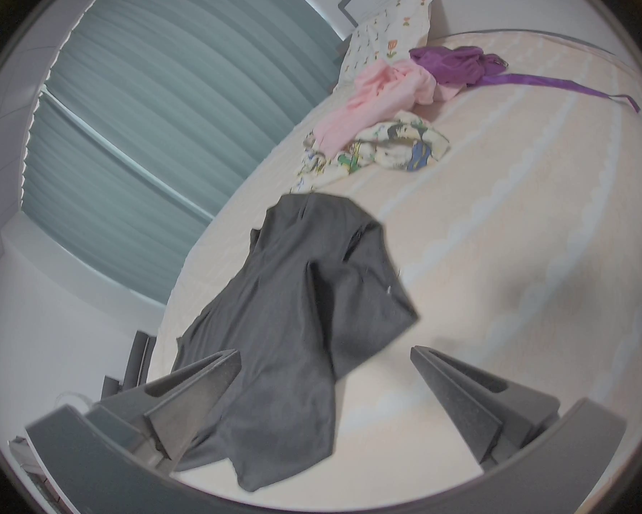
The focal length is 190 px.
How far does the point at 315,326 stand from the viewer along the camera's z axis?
0.17 m

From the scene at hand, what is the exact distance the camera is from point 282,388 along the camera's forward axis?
0.521 feet

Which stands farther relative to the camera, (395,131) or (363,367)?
(395,131)

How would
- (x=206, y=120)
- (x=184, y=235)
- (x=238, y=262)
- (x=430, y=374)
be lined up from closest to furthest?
(x=430, y=374), (x=238, y=262), (x=206, y=120), (x=184, y=235)

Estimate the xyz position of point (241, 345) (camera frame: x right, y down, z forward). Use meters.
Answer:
(-0.112, 0.124, 0.235)

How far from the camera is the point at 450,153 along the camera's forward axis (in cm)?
16.7

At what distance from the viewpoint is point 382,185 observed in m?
0.22

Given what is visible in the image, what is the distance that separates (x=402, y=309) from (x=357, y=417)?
87 mm

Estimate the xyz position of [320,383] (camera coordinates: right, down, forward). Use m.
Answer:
(-0.001, 0.108, 0.141)

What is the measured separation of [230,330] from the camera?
0.870ft

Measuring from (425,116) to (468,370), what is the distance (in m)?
0.34

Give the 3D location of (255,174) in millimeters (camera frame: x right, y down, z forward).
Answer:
(-353, -445, 927)

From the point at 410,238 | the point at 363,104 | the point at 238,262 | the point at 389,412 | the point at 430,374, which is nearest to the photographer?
the point at 430,374

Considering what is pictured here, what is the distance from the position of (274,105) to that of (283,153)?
2.630ft

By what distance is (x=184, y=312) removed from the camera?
0.57 meters

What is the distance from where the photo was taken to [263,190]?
601 mm

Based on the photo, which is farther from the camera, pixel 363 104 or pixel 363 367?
pixel 363 104

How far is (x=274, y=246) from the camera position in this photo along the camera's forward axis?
289 millimetres

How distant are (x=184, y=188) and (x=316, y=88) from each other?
1.31 m

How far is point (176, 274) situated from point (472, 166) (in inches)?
96.95

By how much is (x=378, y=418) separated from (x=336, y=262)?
142 mm

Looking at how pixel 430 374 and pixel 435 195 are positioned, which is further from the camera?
pixel 435 195

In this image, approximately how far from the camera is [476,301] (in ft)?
0.33
